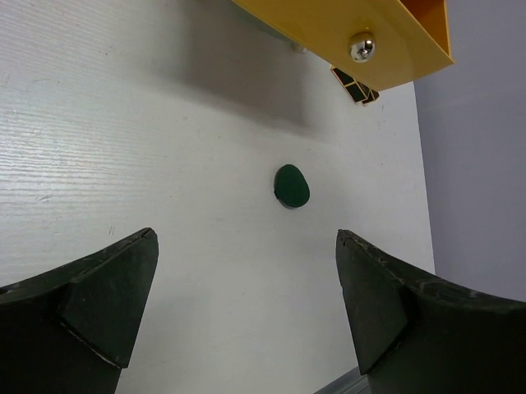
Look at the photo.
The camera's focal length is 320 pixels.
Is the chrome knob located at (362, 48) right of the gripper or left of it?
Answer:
Right, no doubt.
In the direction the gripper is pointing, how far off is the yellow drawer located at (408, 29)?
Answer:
That'd be 18.4 centimetres.
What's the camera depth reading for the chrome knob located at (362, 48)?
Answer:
That's 25.7 centimetres.
